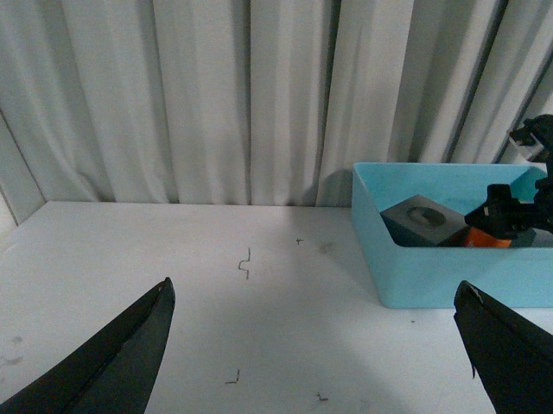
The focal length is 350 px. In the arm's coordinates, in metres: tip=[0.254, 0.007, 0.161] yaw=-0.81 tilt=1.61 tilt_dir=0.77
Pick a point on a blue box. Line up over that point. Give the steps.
Blue box: pixel (413, 276)
Where the gripper would land: below the picture
Offset right in the picture ~ 0.156 m
Offset up in the picture ~ 0.238 m
Picture right, in the arm's axes = (cos(yaw), sin(yaw)) = (cos(-0.81), sin(-0.81)) = (0.689, -0.724)
Picture up, in the arm's axes = (-sin(yaw), cos(yaw)) = (0.724, 0.689)
Move = offset right * picture right + offset up * picture up = 0.156 * (0.689, -0.724) + 0.238 * (0.724, 0.689) = (0.280, 0.051) m
New position = tip + move = (0.254, 0.007) + (0.280, 0.051) = (0.534, 0.058) m
Distance to move = sqrt(0.280**2 + 0.051**2) = 0.285 m
Lined up to begin with (within 0.02 m)? 0.285 >= 0.02, so no
